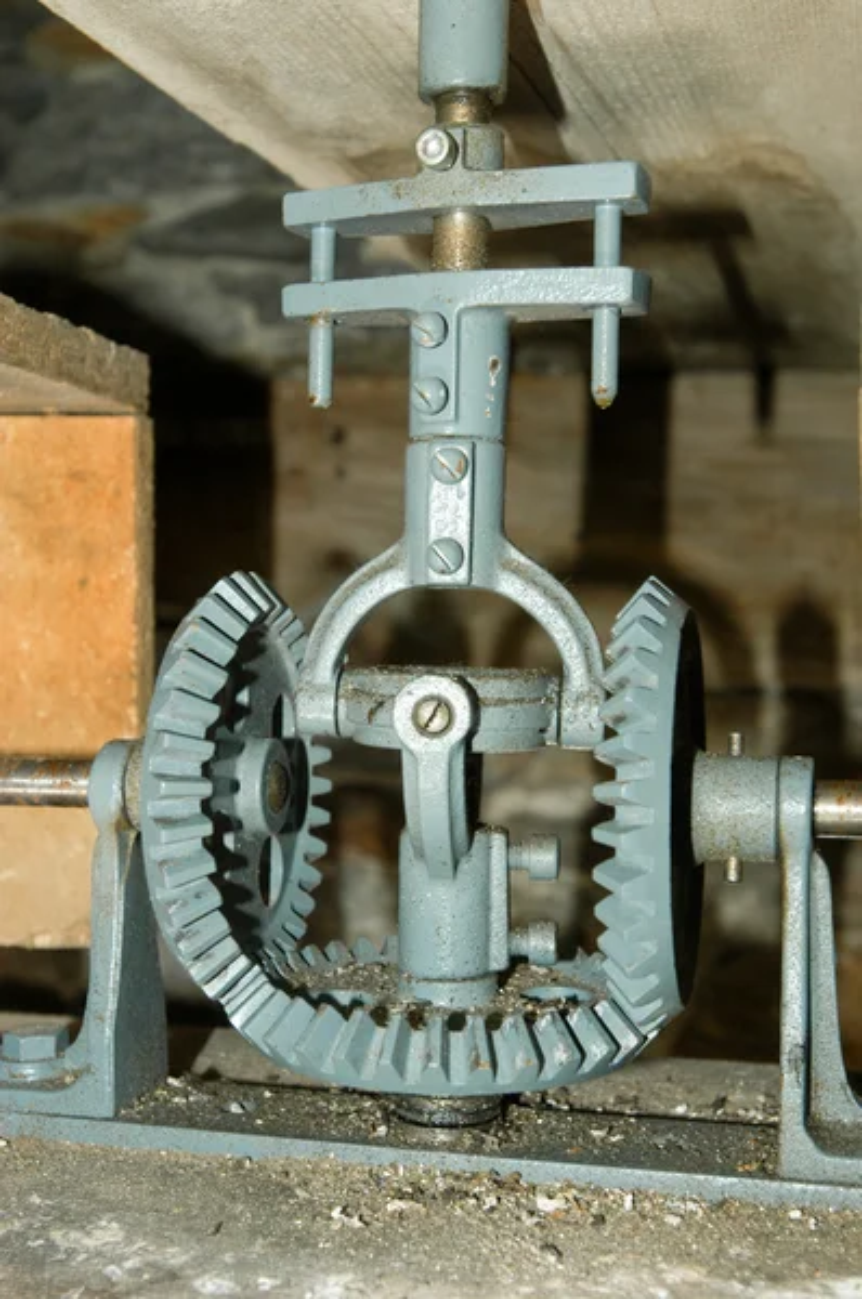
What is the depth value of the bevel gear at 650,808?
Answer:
about 30.4 in
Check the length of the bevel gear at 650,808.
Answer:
about 5.6 in
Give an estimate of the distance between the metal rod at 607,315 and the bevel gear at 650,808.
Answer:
about 6.2 in
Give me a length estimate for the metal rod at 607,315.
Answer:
about 2.5 in
